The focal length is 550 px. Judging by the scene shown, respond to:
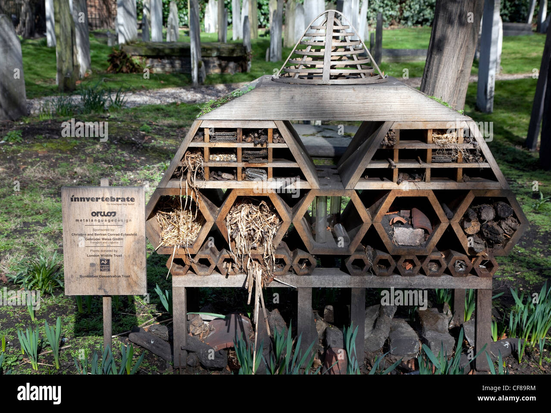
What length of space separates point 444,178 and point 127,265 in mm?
2123

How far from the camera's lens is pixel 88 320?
4460 millimetres

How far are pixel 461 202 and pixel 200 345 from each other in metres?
2.00

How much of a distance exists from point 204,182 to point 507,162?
6.79 m

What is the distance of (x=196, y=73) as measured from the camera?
12550 millimetres

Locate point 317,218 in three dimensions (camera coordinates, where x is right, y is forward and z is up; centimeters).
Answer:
(32, 417, -9)

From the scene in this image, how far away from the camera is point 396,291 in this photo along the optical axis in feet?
13.8

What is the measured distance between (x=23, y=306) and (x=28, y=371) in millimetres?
1035

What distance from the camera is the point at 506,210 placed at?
11.8 feet

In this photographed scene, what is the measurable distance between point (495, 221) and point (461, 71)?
272 cm

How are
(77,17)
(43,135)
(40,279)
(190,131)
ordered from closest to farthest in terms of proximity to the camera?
(190,131)
(40,279)
(43,135)
(77,17)

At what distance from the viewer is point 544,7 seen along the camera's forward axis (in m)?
19.0

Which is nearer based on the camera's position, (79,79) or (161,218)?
(161,218)

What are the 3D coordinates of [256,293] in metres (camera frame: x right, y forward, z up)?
(-0.13, 3.63, -0.57)

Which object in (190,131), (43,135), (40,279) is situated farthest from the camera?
(43,135)

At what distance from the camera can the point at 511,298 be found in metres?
4.89

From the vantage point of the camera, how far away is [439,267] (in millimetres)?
3775

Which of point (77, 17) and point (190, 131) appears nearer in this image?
point (190, 131)

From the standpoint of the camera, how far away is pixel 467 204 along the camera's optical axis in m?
3.56

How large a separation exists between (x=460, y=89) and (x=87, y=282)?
4403 millimetres

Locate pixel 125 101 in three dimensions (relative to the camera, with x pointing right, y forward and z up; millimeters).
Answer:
(-2801, 10279, 1952)

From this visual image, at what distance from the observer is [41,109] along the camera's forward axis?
30.0 ft

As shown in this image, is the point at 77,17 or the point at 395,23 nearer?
the point at 77,17
